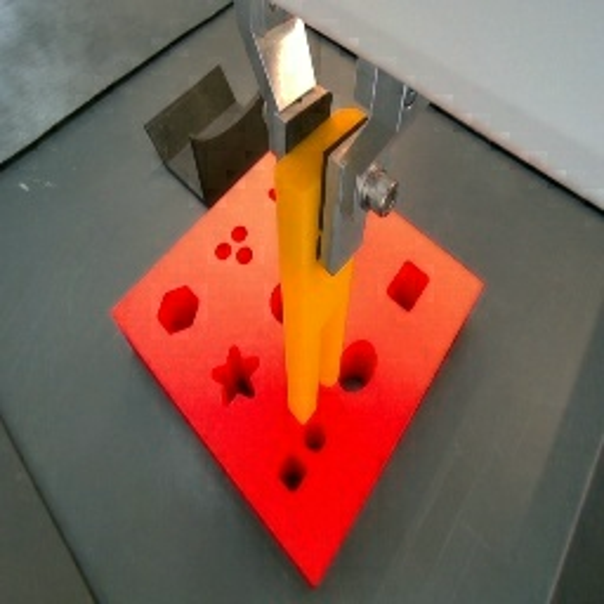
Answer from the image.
**Question:** When you look at this picture and think about how far things are from the camera, which would you say is nearer, the point at (67, 553) or the point at (133, 112)?
**Answer:** The point at (67, 553).

**Question:** How far off is the point at (34, 378) from whoever took this picture?
**Answer:** 341 millimetres.

**Question:** Say which is nearer to the lens: the point at (128, 414) or the point at (15, 116).
**Answer:** The point at (128, 414).

**Question:** what is distance of the point at (425, 527) to the camera
**Answer:** 286 millimetres.

**Question:** What's the depth to the point at (67, 499)?
**Answer:** 298 millimetres.

**Question:** How much distance lies between the point at (133, 112) and the point at (128, 414), point to point?
**Answer:** 325 millimetres.

**Question:** The point at (15, 116) and the point at (67, 499): distance?
**Answer:** 369 millimetres.

